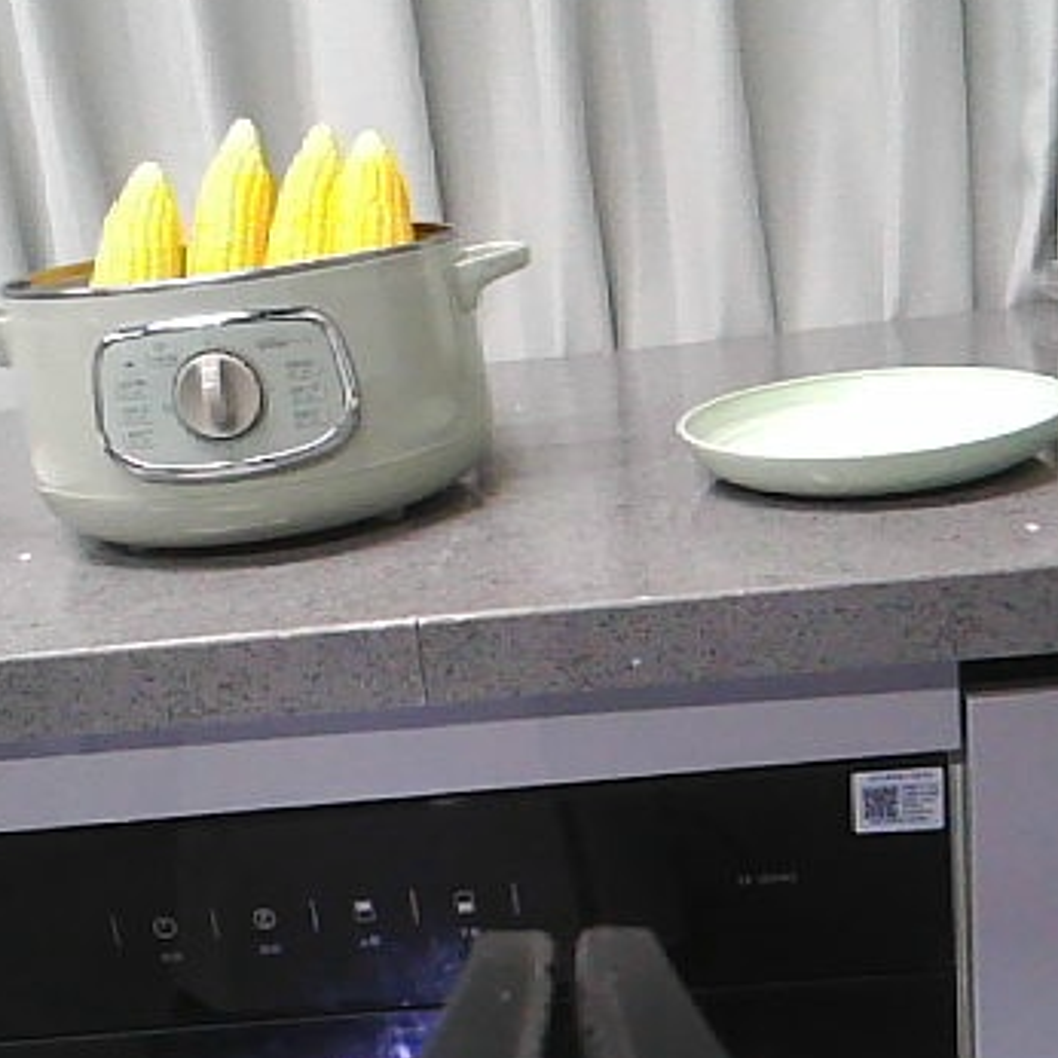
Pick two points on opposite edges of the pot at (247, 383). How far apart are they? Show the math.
True size ≈ 12.2 cm
Endpoints: (235, 274), (264, 535)
Apparent size = √((264 − 235)² + (535 − 274)²) = 263 px
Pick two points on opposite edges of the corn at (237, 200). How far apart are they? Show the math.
True size ≈ 4.1 cm
Endpoints: (200, 194), (273, 206)
Apparent size = √((273 − 200)² + (206 − 194)²) = 74 px
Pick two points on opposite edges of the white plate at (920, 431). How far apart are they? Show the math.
True size ≈ 19.2 cm
Endpoints: (680, 431), (1056, 431)
Apparent size = 1056 − 680 = 376 px
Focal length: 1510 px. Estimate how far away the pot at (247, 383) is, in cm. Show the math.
Depth = focal length × true size ÷ apparent size = 1510 × 12.2 ÷ 263 = 70.0 cm
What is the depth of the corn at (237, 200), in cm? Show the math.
Depth = focal length × true size ÷ apparent size = 1510 × 4.1 ÷ 74 = 83.7 cm
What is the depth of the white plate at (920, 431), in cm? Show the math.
Depth = focal length × true size ÷ apparent size = 1510 × 19.2 ÷ 376 = 77.1 cm
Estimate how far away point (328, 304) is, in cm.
70.8
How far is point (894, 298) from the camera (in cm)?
119.7
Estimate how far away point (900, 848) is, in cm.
67.7
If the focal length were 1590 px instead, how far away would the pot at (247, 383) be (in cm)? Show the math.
Depth = focal length × true size ÷ apparent size = 1590 × 12.2 ÷ 263 = 73.8 cm
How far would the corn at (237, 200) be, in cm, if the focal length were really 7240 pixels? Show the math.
Depth = focal length × true size ÷ apparent size = 7240 × 4.1 ÷ 74 = 401.1 cm
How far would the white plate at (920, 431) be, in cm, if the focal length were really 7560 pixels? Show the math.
Depth = focal length × true size ÷ apparent size = 7560 × 19.2 ÷ 376 = 386.0 cm
